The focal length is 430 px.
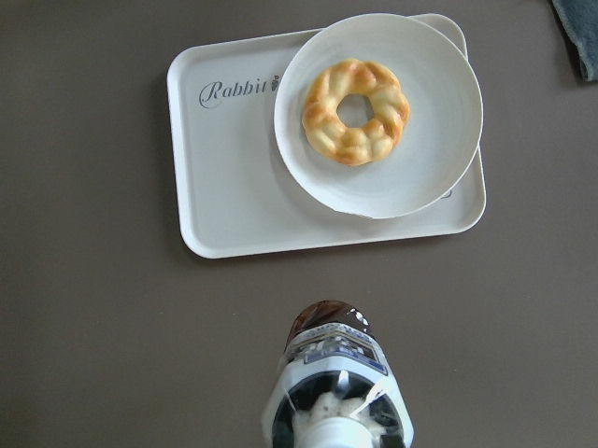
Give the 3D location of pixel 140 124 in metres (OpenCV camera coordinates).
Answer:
(-0.172, -0.106, 0.465)

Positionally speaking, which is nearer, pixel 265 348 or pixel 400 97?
pixel 400 97

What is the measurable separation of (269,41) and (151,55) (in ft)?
0.425

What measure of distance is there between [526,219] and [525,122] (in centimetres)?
9.7

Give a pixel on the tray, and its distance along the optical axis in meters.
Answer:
(234, 187), 0.453 meters

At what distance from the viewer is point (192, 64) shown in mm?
460

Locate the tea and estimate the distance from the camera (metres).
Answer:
(335, 374), 0.178 metres

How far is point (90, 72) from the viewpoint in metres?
0.473

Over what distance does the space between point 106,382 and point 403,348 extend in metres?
0.311

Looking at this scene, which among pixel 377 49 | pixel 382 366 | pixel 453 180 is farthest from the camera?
pixel 377 49

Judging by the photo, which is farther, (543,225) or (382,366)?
(543,225)

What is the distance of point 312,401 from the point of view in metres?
0.170

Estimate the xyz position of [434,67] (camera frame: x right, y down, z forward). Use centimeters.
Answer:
(13.3, -15.4, 43.0)

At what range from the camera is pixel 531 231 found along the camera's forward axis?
42.7cm

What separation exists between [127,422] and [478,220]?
1.370 feet

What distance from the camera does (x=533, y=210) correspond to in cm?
42.8

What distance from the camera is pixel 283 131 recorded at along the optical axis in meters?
0.435

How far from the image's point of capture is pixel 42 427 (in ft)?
1.506

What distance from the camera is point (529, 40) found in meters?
0.435
